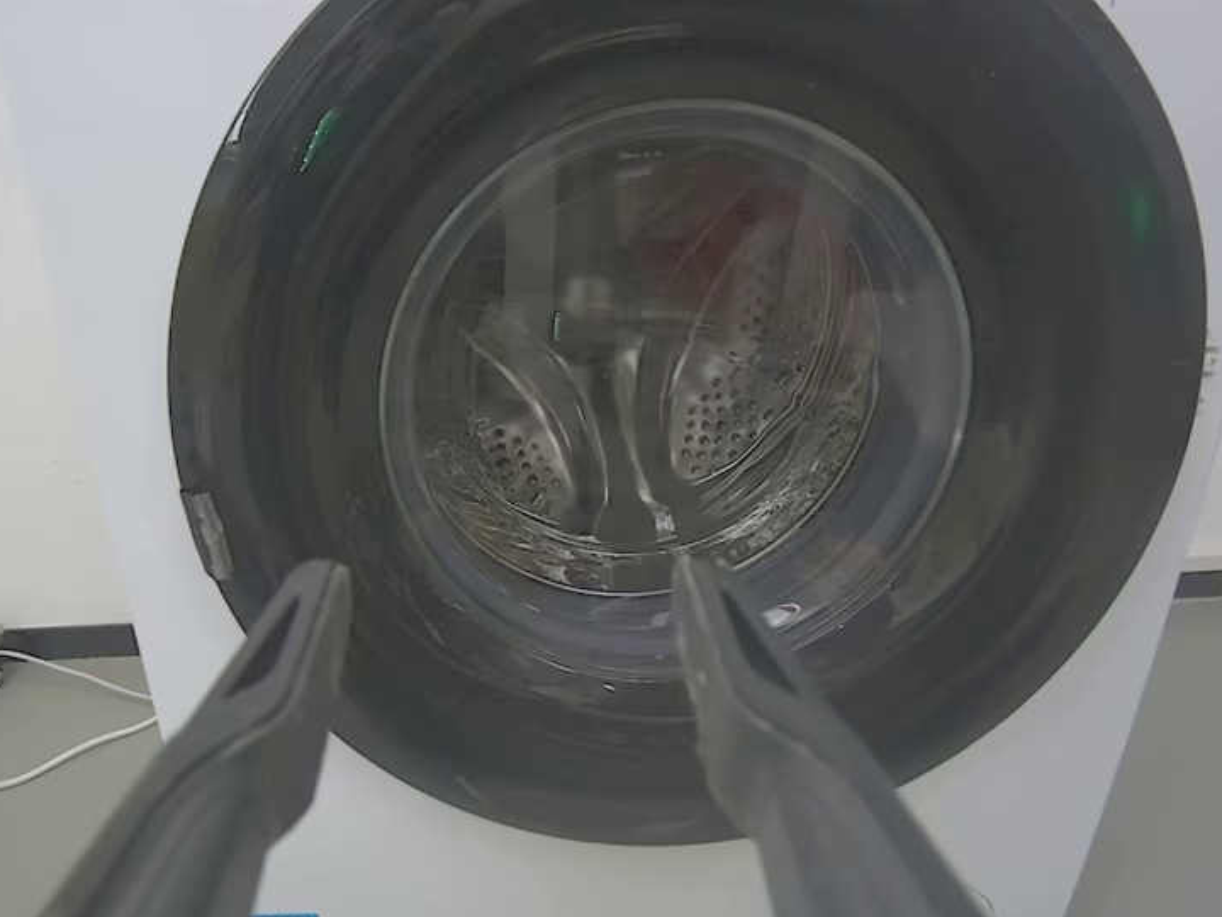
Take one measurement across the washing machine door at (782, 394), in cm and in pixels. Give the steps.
True size ≈ 48.7 cm
Endpoints: (170, 394), (1197, 394)
Apparent size = 1197 - 170 = 1027 px
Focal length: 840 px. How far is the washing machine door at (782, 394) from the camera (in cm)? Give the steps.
Depth = focal length × true size / apparent size = 840 × 48.7 / 1027 = 39.8 cm
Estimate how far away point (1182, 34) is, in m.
0.361
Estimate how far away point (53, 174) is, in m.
0.375
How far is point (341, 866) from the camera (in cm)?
55.9
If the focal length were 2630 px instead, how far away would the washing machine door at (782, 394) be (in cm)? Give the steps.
Depth = focal length × true size / apparent size = 2630 × 48.7 / 1027 = 124.7 cm
